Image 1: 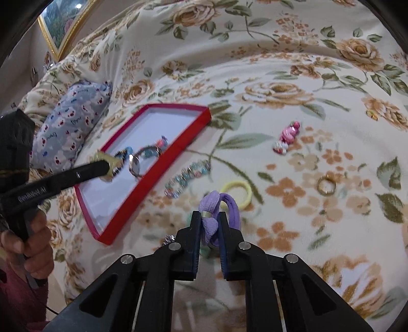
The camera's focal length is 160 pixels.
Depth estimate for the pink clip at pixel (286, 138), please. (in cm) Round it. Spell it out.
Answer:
Nineteen centimetres.
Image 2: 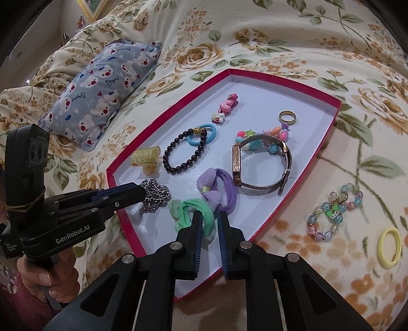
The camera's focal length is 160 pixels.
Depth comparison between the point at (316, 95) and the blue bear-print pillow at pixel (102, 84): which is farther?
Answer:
The blue bear-print pillow at pixel (102, 84).
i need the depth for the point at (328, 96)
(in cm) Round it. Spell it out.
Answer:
Fourteen centimetres.
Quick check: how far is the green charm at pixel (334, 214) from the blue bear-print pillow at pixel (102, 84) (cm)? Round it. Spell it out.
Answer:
Sixty-nine centimetres.
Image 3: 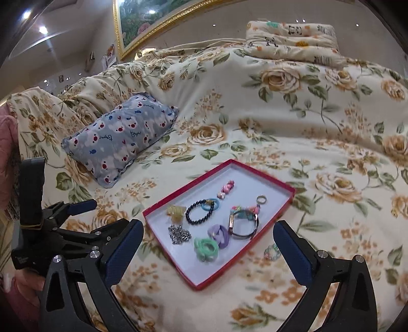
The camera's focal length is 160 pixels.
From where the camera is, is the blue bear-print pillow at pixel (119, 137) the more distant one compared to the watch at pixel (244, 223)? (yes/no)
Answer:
Yes.
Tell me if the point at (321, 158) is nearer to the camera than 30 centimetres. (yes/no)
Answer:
No.
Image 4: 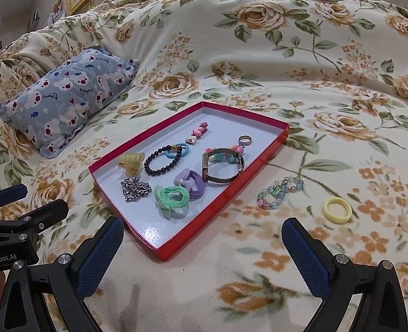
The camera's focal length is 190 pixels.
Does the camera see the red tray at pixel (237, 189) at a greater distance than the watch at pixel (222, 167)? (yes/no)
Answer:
No.
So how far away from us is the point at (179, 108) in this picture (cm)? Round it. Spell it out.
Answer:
Fifty-three centimetres.
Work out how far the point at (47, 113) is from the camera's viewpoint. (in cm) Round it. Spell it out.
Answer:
Forty-five centimetres.
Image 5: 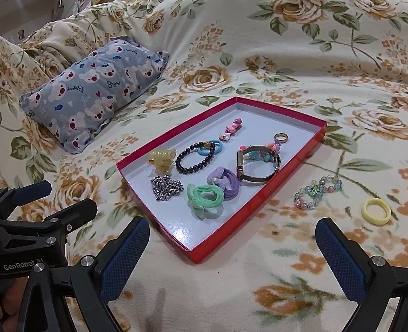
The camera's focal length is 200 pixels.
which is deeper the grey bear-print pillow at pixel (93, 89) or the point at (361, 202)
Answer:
The grey bear-print pillow at pixel (93, 89).
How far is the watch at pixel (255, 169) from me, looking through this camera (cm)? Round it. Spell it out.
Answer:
Twenty-seven centimetres.
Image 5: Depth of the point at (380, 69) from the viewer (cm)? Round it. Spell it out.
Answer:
Thirty-five centimetres.
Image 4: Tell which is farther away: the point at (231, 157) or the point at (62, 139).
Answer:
The point at (62, 139).
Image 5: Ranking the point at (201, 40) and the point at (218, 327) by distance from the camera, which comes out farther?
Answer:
The point at (201, 40).
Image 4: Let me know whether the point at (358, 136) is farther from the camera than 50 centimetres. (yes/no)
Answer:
No.
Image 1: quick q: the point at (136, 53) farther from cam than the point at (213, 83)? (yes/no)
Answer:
Yes.
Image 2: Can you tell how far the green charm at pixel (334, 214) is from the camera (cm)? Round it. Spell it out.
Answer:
Ten centimetres.
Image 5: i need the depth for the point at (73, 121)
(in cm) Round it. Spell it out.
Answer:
Fifty-two centimetres.
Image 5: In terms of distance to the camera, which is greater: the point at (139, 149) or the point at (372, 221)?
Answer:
The point at (139, 149).
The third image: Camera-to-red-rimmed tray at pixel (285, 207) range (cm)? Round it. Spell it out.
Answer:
Thirty centimetres.
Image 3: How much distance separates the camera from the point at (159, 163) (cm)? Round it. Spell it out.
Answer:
Sixty-one centimetres.
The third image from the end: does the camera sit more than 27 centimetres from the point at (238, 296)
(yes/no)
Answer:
No.
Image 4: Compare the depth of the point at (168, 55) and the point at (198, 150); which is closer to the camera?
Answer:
The point at (198, 150).
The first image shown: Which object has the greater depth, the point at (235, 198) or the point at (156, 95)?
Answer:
The point at (156, 95).
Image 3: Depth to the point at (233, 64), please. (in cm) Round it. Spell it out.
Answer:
Fifty-four centimetres.
